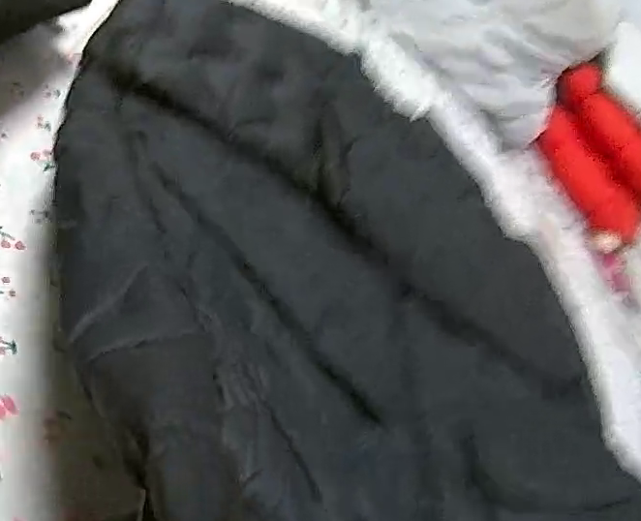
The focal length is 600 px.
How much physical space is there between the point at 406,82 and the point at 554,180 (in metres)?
0.55

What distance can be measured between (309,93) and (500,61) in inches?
32.26

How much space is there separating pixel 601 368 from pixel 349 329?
0.58m

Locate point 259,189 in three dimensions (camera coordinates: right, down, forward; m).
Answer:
(-0.029, -0.035, 0.291)

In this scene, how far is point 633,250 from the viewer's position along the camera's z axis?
1292 mm

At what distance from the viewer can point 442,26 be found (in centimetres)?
95.8

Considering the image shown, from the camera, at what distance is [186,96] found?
0.28 m

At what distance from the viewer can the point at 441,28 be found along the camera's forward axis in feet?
3.14

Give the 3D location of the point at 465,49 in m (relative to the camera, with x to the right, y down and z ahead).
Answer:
(0.264, -0.367, 0.989)

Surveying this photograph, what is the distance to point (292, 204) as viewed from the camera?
299mm

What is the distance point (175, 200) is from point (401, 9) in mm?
792

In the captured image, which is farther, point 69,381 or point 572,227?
point 572,227

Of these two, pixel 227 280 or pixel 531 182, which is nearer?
pixel 227 280

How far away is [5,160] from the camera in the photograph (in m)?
0.31

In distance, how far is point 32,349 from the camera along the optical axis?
25.9 centimetres

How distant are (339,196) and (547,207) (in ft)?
2.73

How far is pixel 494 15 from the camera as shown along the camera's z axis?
1028 millimetres

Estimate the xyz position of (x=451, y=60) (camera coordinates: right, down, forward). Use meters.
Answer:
(0.236, -0.344, 0.986)

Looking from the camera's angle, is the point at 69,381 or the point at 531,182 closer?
the point at 69,381

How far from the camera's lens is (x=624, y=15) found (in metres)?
1.30

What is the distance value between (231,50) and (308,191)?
0.09 m
